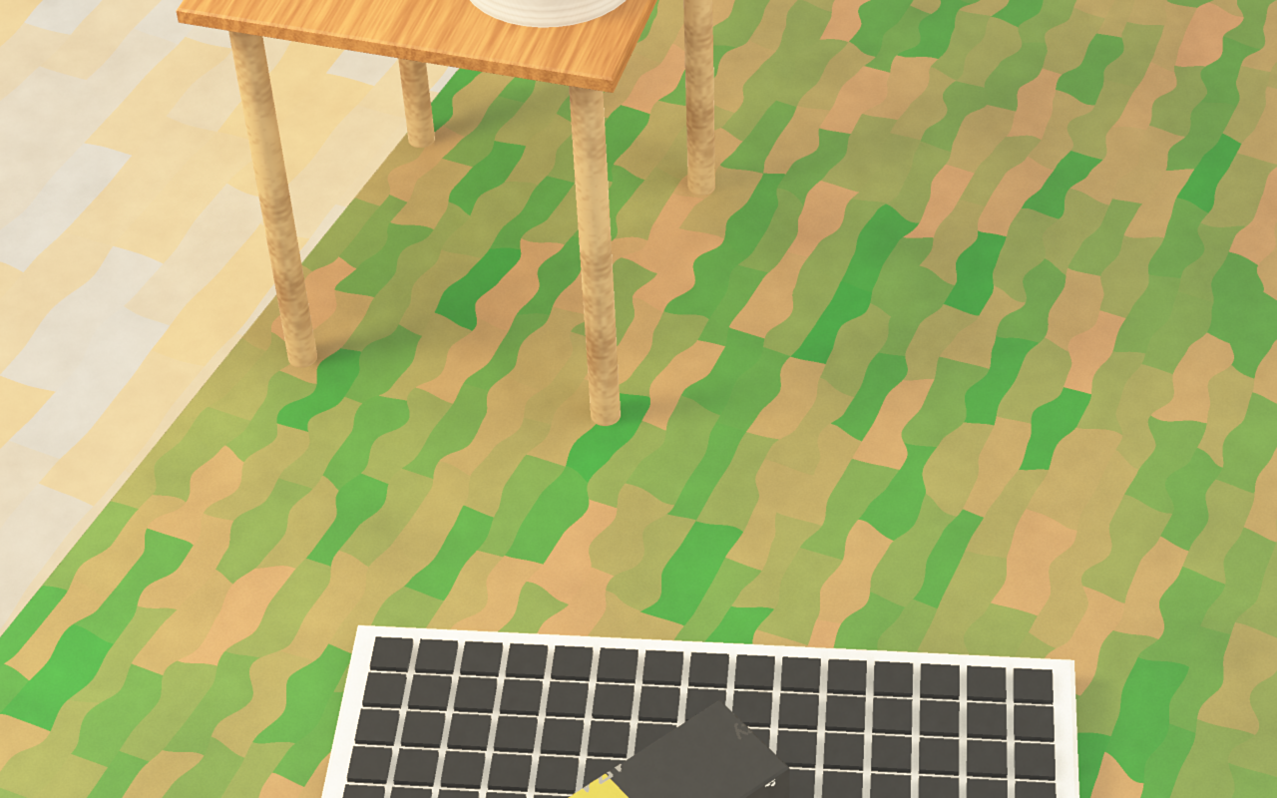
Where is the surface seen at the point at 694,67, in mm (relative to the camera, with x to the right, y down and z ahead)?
(27, -160, 1243)

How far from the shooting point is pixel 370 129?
2586 mm

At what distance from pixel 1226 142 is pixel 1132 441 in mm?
221

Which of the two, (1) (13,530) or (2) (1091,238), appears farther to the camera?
(1) (13,530)

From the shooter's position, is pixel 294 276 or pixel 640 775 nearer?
pixel 640 775

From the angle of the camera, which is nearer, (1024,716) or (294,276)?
(1024,716)

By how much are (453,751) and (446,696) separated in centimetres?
2.8

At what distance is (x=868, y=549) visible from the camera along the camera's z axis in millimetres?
1132

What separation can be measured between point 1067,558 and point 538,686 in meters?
0.242

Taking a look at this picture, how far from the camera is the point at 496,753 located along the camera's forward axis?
3.413 ft

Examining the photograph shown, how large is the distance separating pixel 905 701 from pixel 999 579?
0.093 m

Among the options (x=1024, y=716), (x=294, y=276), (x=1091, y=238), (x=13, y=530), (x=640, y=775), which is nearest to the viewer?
(x=640, y=775)

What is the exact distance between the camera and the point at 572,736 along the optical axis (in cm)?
104.5

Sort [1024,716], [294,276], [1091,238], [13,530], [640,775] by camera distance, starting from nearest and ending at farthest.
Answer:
[640,775], [1024,716], [294,276], [1091,238], [13,530]

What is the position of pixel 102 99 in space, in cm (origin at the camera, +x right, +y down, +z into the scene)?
(-54.7, -30.6, 263.4)

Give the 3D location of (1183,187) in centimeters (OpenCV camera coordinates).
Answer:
(27.3, -10.6, 129.3)

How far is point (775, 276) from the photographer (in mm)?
1257

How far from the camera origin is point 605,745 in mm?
1041

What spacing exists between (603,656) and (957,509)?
0.598ft

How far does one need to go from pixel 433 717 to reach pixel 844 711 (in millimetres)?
168

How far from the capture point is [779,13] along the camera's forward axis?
55.26 inches

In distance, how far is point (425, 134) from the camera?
1329mm

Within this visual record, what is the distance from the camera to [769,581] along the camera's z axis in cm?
112.1
